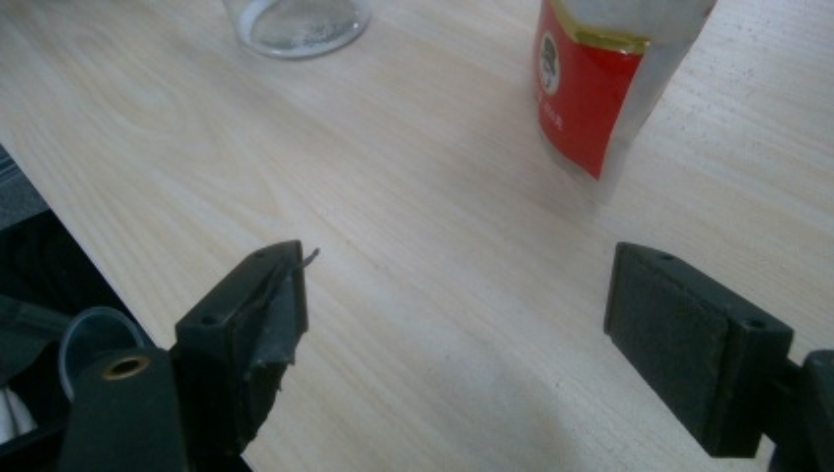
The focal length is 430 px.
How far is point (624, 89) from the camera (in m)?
0.131
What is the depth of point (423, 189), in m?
0.174
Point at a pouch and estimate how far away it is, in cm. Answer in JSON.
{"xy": [591, 89], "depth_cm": 13.9}
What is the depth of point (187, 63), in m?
0.238
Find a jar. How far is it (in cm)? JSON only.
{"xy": [296, 20], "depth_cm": 25.6}
